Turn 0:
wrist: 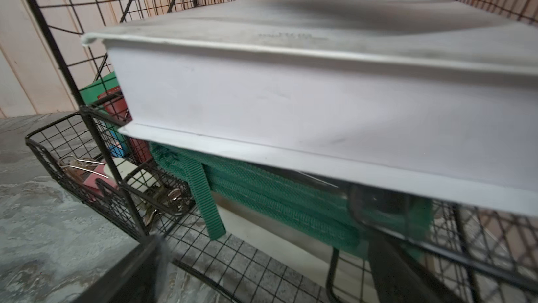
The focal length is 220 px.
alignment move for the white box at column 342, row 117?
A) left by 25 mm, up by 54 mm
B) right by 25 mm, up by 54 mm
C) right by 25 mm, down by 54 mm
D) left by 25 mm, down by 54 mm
B
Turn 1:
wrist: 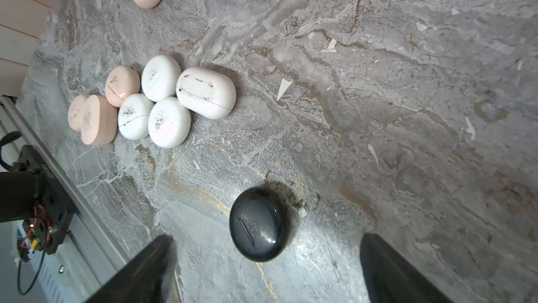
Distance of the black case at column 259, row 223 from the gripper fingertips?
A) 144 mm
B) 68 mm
B
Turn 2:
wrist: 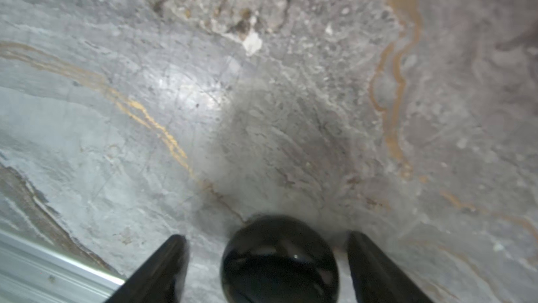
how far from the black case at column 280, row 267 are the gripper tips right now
10 mm
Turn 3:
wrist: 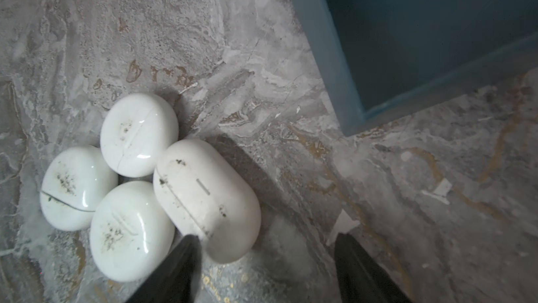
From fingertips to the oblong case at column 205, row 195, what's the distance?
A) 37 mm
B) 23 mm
A
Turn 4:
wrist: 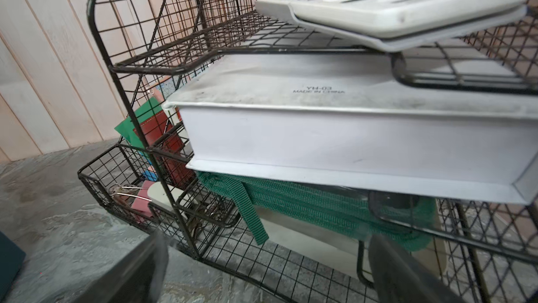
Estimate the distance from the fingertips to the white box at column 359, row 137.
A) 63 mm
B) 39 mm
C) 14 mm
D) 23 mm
A
